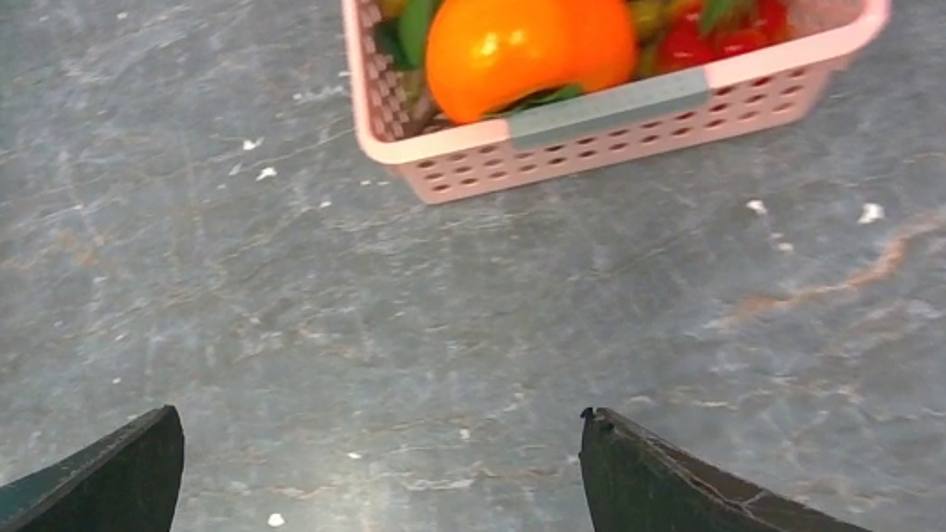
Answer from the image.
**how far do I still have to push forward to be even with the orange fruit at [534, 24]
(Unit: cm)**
17.6 cm

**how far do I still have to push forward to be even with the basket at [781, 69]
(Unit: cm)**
16.4 cm

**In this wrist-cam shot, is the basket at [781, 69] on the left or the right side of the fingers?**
right

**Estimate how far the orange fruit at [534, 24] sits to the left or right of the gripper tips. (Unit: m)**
0.058 m to the right

